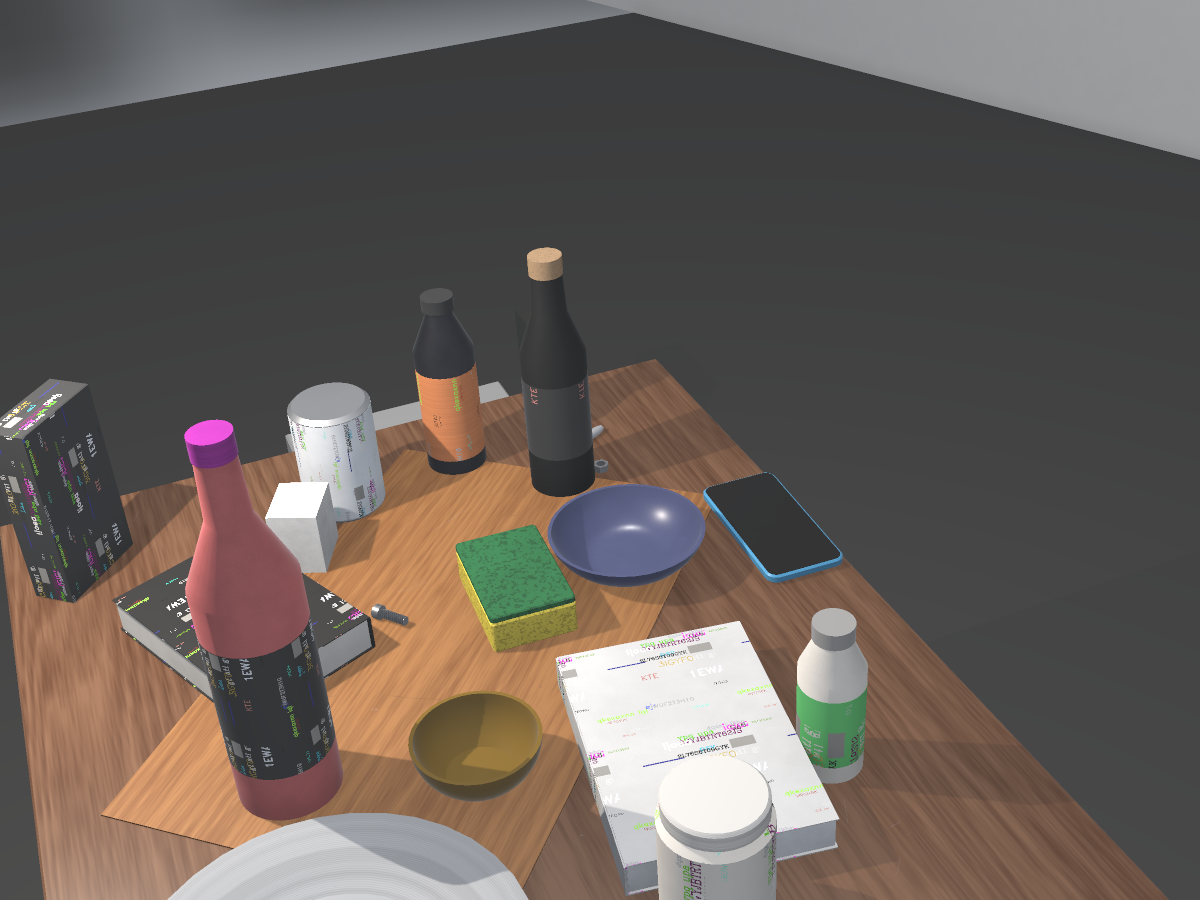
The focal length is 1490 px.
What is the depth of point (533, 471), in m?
1.379
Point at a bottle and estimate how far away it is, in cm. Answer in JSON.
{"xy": [555, 385], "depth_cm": 131.2}
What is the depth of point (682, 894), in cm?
88.1
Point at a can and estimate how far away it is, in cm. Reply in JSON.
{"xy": [338, 447], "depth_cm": 131.4}
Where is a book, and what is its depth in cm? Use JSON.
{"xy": [679, 720], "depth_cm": 107.8}
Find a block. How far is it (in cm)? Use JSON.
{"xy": [305, 523], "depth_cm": 127.1}
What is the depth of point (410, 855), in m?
1.003
